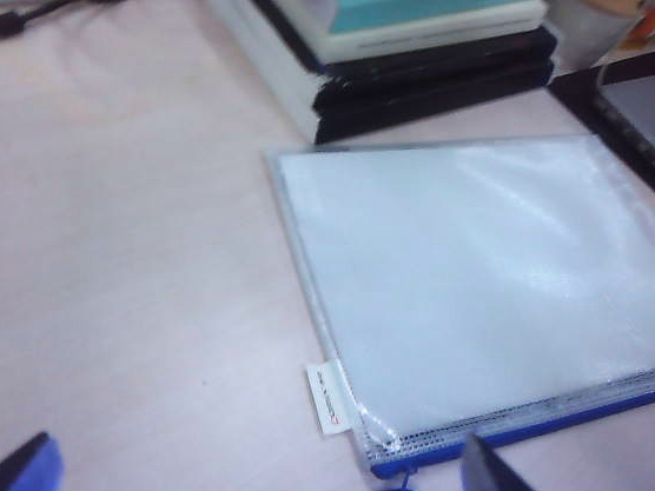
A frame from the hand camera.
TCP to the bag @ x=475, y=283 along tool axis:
25.4 cm
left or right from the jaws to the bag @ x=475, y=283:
right
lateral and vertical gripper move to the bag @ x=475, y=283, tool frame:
right: 12.7 cm, down: 13.5 cm
